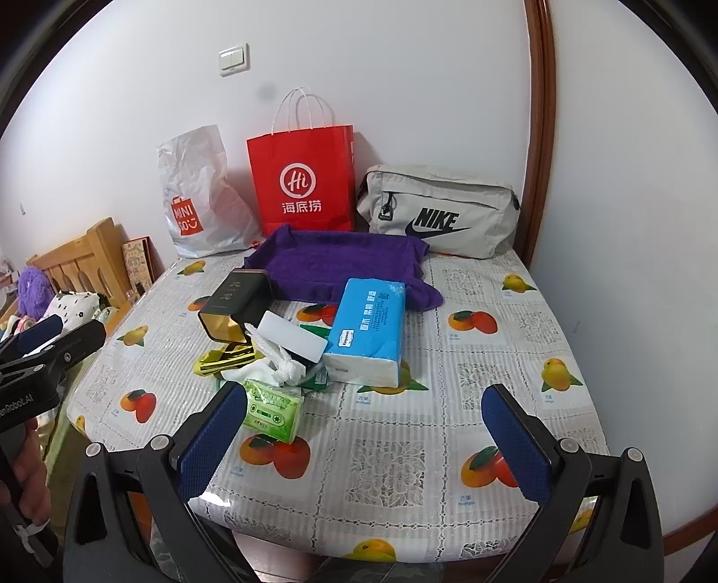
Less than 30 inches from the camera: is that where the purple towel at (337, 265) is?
yes
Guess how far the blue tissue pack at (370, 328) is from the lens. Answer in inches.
13.2
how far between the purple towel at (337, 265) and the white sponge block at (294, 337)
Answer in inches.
11.1
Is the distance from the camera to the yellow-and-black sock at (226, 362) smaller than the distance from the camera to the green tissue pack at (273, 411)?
no
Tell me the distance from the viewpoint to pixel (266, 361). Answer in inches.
12.3
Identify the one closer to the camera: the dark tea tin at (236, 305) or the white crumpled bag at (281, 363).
white crumpled bag
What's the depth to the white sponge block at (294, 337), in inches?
12.0
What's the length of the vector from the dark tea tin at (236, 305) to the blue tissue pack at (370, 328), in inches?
7.9
